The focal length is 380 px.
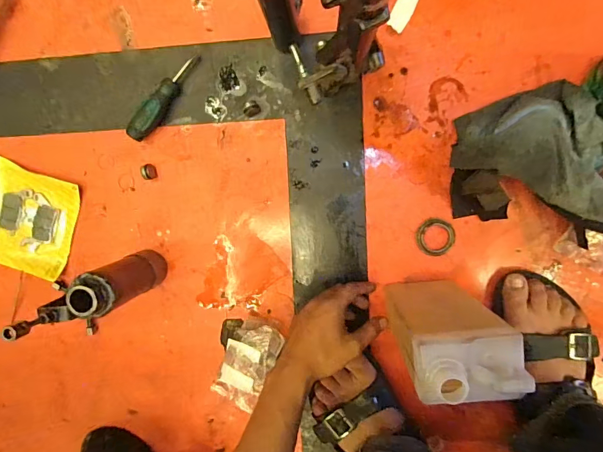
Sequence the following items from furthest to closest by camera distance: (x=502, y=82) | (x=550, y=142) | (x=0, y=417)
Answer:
1. (x=0, y=417)
2. (x=502, y=82)
3. (x=550, y=142)

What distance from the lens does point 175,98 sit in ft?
1.653

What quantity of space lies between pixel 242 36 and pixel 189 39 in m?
0.070

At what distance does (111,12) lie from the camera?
510 millimetres

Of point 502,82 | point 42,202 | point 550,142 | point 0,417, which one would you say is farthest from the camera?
point 0,417

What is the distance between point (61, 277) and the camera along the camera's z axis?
1.794 ft

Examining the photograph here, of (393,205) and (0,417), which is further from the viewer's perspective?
(0,417)

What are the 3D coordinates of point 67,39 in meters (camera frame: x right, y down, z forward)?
(-0.312, -0.248, 0.512)

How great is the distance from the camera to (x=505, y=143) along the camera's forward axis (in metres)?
0.420

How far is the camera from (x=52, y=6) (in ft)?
1.669

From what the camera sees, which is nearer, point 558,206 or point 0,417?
point 558,206

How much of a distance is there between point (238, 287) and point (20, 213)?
0.324m

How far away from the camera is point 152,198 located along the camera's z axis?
532mm

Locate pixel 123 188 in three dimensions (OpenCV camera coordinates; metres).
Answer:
(-0.247, -0.052, 0.532)

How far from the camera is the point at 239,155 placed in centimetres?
51.5

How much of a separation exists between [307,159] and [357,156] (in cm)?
6.5

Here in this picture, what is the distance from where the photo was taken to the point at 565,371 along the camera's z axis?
461 millimetres

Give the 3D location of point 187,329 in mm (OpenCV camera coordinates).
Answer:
(-165, 149, 553)

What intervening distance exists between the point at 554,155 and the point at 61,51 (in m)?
0.633

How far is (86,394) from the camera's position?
1.954 feet

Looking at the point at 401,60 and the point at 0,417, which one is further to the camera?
the point at 0,417

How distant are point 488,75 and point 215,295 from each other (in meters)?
0.462

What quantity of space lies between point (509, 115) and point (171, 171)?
439 millimetres
